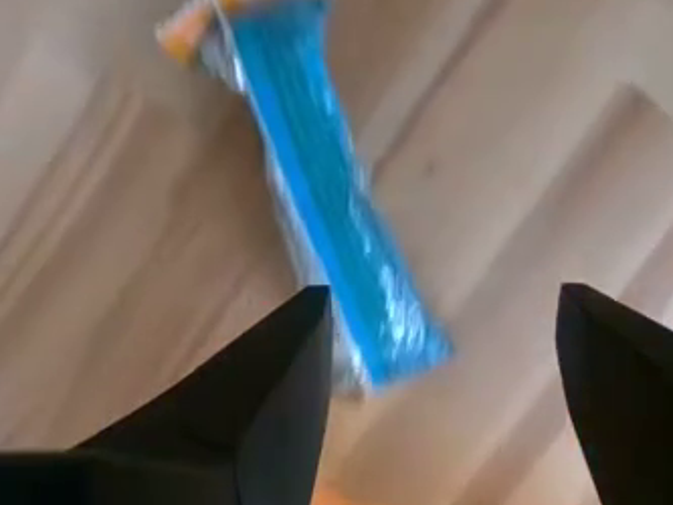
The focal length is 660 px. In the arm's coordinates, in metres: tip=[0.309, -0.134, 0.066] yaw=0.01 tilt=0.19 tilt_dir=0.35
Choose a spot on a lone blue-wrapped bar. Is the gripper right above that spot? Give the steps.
Lone blue-wrapped bar: at (322, 245)
Where the gripper would land: (381, 201)
Offset right in the picture ≈ -0.015 m
Offset up in the picture ≈ -0.009 m
Picture right, in the arm's axes = (cos(yaw), sin(yaw)) = (cos(0.01), sin(0.01)) = (1.000, 0.010)
Picture up, in the arm's axes = (-sin(yaw), cos(yaw)) = (-0.010, 1.000)
Move = offset right × picture right + offset up × picture up = -0.015 × (1.000, 0.010) + (-0.009) × (-0.010, 1.000) = (-0.015, -0.009) m
New position = tip + move = (0.309, -0.134) + (-0.015, -0.009) = (0.294, -0.143) m
Distance to move = √((-0.015)² + (-0.009)²) = 0.017 m
Lined up (within 0.02 m)? 0.017 < 0.02, so yes
